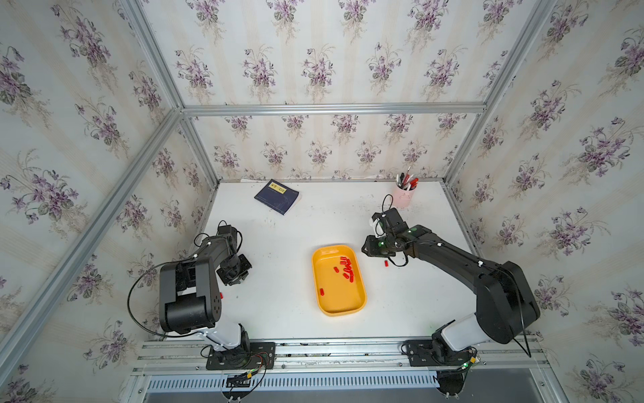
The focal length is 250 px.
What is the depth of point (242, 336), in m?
0.67
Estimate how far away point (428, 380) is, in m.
0.71
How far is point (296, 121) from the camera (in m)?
1.03
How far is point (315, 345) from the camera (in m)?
0.78
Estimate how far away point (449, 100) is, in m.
0.98
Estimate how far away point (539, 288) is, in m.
0.78
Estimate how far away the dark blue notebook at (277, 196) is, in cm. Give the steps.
Edge pixels: (270, 207), (284, 184)
Physical size ≈ 12.8 cm
Size in the image = √((284 − 270)² + (207 − 184)²) = 27 px
Depth = focal length × physical size ÷ size in the image = 250 × 12.8 ÷ 27 = 118.5 cm
